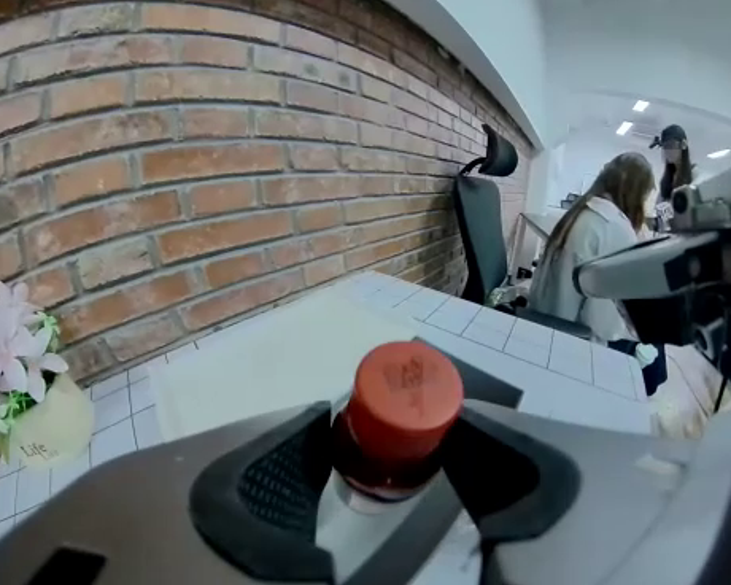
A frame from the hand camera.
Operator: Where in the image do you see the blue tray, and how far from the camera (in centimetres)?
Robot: Blue tray not visible
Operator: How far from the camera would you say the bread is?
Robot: No bread in view
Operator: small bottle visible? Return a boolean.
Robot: True
